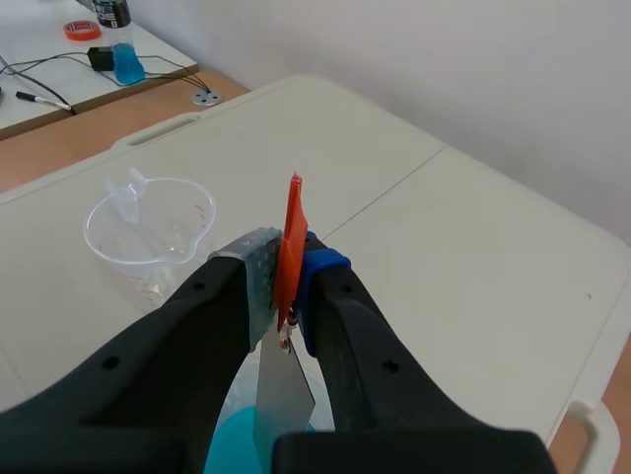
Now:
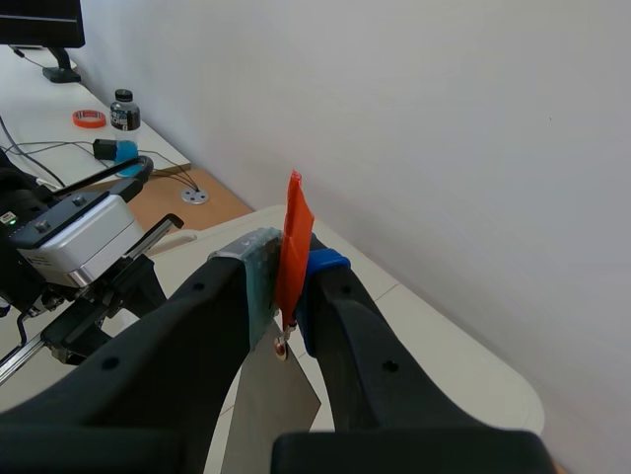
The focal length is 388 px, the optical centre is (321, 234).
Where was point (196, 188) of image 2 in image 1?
[207, 89]
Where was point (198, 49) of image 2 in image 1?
out of view
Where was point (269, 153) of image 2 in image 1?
[279, 28]
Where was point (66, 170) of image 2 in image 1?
[65, 86]
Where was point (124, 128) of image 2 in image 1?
[114, 25]
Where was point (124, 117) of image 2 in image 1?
[110, 10]
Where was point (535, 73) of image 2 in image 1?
out of view
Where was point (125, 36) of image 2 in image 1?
out of view
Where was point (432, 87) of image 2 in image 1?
out of view
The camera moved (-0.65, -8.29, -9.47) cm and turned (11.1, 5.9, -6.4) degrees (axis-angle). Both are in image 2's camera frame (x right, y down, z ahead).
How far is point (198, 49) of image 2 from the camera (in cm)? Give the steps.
Same point in image 1: out of view, so can't triangulate
Estimated depth ~ 102.2 cm
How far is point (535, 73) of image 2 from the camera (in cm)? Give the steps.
Same point in image 1: out of view, so can't triangulate
Estimated depth ~ 54.8 cm
